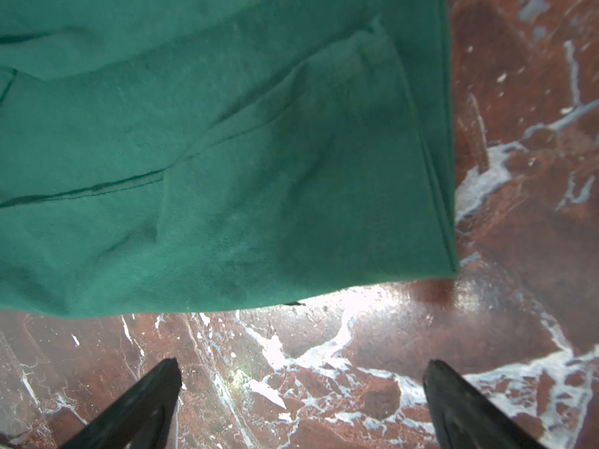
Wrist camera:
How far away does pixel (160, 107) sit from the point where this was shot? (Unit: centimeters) Approximately 13.3 centimetres
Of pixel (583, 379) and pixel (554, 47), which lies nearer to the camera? Pixel (554, 47)
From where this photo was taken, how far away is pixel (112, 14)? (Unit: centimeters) Approximately 12.0 centimetres
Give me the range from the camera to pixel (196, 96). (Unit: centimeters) Approximately 12.6 centimetres
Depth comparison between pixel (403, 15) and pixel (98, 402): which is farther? Pixel (98, 402)
